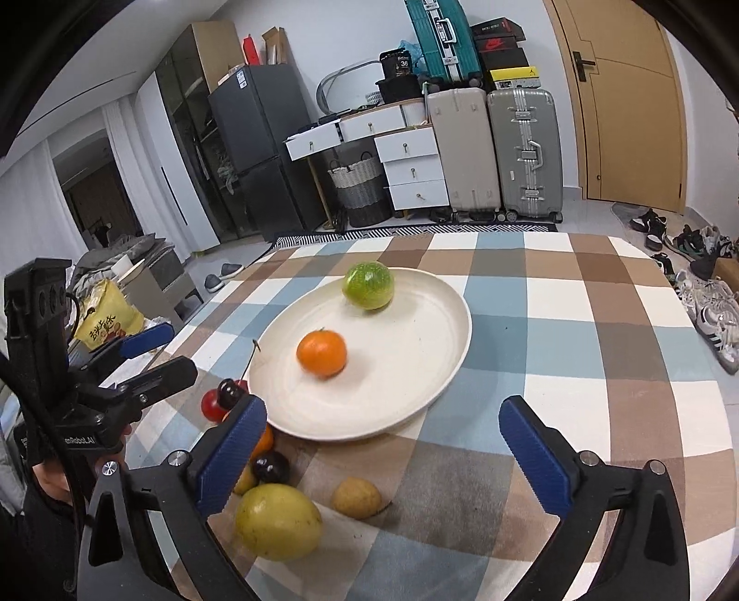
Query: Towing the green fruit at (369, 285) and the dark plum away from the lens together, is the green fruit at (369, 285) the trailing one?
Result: no
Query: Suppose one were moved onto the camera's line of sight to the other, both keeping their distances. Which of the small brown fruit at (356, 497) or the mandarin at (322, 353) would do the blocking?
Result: the small brown fruit
